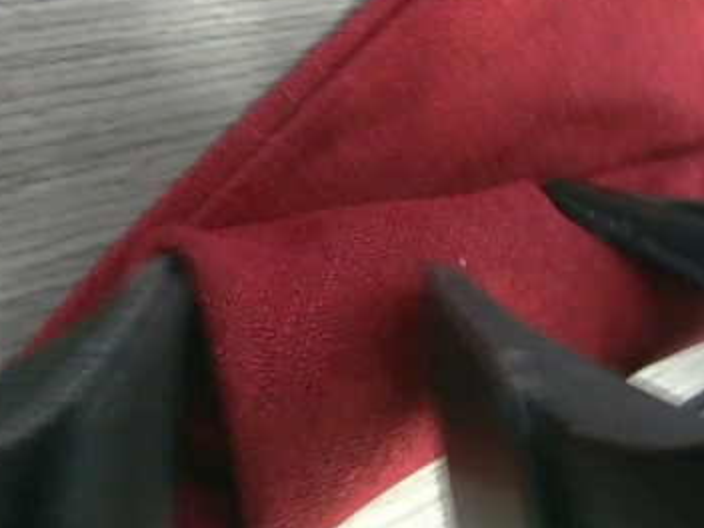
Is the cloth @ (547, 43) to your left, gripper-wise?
no
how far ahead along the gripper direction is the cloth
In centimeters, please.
6.9
